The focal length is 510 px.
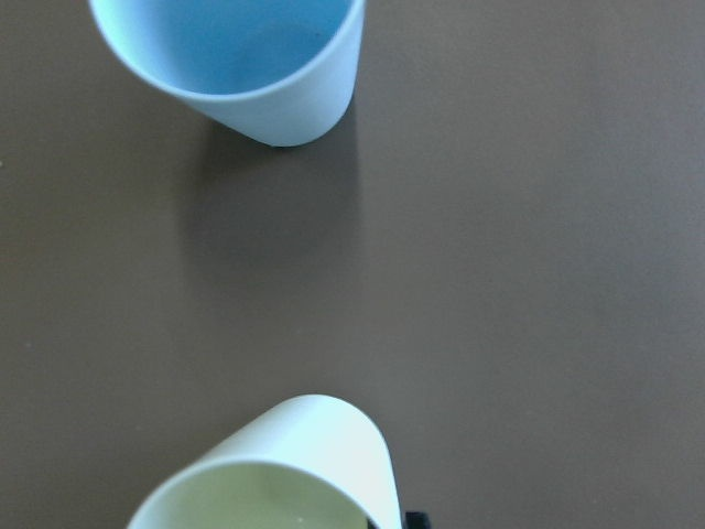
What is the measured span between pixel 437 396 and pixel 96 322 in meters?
0.149

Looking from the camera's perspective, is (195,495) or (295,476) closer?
(195,495)

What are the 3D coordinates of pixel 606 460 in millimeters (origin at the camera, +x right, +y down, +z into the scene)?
(100, 78, 202)

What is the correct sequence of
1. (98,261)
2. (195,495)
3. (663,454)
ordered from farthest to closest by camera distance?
(98,261)
(663,454)
(195,495)

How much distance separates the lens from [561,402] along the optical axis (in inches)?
8.05

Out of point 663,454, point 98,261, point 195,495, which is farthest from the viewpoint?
point 98,261

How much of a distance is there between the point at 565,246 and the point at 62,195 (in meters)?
0.217

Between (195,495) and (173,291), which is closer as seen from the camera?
(195,495)

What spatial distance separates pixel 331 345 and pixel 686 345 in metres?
0.142

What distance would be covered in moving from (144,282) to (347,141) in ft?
0.348

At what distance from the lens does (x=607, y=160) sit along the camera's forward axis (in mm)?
208

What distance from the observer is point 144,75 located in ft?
0.443

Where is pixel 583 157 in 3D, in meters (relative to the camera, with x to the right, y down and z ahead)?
(0.094, -0.043, 0.208)

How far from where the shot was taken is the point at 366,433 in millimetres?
194

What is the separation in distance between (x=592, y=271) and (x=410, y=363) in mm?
82

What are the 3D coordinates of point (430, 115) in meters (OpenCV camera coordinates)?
(0.032, -0.062, 0.214)

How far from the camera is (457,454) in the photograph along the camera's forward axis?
0.207 m

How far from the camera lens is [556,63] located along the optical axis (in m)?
0.211

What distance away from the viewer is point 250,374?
0.704 feet

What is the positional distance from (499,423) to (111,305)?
0.560ft

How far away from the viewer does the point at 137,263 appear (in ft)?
0.723

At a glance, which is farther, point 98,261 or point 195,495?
point 98,261

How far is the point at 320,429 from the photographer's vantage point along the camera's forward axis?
171mm
